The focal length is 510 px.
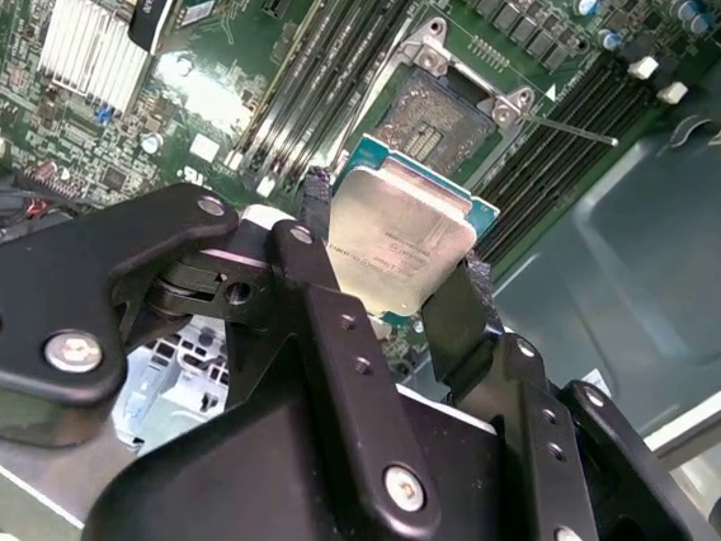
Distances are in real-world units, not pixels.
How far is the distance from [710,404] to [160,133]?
10.56 inches

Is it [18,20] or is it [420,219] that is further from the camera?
[18,20]

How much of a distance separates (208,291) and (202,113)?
0.189m

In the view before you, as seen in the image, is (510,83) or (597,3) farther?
(510,83)

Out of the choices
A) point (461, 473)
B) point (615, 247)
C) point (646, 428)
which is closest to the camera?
point (461, 473)

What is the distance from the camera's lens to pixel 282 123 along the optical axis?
259 mm

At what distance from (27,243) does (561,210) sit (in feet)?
0.880

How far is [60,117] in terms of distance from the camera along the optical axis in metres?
0.263

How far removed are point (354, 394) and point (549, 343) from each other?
0.199 m

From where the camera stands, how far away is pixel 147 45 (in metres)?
0.181

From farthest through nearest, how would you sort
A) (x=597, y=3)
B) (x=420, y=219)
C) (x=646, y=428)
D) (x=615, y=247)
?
1. (x=615, y=247)
2. (x=597, y=3)
3. (x=646, y=428)
4. (x=420, y=219)

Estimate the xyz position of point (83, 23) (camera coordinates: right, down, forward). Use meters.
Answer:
(-0.129, -0.115, 0.230)

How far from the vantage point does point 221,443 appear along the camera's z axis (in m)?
0.062

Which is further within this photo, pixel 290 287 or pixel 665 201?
pixel 665 201

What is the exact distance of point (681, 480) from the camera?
0.337m

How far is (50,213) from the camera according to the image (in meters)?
0.292

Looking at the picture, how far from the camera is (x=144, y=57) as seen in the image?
23.9cm

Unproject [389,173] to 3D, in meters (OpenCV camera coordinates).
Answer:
(0.008, -0.026, 0.138)

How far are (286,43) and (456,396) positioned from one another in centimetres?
19.2

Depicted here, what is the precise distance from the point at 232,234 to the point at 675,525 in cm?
9.7

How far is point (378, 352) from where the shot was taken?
8.3 cm

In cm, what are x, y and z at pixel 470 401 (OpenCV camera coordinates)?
(2.5, 3.0, 11.6)

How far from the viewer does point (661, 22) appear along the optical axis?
0.233 m
